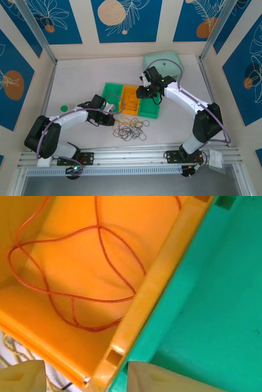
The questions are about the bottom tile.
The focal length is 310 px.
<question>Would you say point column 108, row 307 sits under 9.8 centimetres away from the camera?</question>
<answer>no</answer>
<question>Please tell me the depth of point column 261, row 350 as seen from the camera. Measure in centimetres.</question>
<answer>21.6 centimetres</answer>
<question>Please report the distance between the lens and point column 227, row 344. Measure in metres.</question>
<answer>0.221 metres</answer>
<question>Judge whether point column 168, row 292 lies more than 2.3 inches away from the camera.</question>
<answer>yes</answer>
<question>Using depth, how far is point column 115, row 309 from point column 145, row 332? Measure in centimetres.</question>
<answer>8.5 centimetres</answer>
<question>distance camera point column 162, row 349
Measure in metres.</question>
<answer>0.231 metres</answer>
